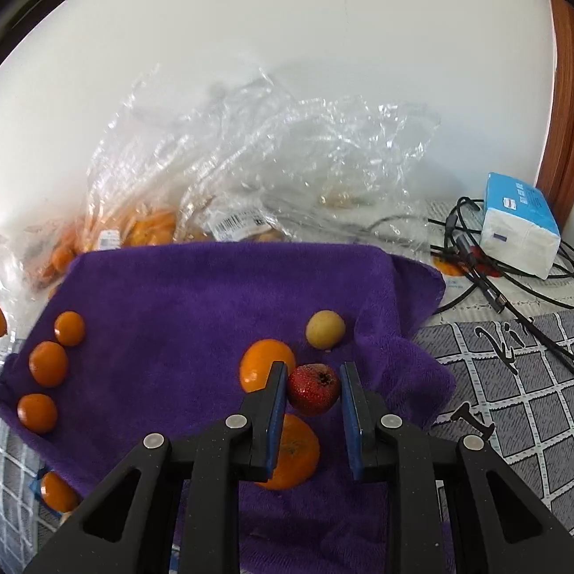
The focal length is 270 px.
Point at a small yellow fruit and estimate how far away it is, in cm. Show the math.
Position in the image: (326, 326)
Edge pixels: (314, 347), (336, 313)
Size in the image = √((336 − 314)² + (347 − 313)²) = 40 px
Real size ≈ 2.6 cm
Distance = focal length × real size ÷ size in the image = 270 × 2.6 ÷ 40 = 17.6 cm
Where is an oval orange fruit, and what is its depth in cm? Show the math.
Position in the image: (255, 365)
Edge pixels: (239, 375), (290, 349)
Size in the image = √((290 − 239)² + (375 − 349)²) = 57 px
Real size ≈ 3.3 cm
Distance = focal length × real size ÷ size in the image = 270 × 3.3 ÷ 57 = 15.6 cm
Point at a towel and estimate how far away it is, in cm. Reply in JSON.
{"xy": [171, 317], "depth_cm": 20.5}
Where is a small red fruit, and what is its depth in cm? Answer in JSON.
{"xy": [314, 385], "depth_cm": 10.3}
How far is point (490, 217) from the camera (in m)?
0.219
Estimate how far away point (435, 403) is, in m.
0.121
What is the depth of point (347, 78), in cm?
23.6
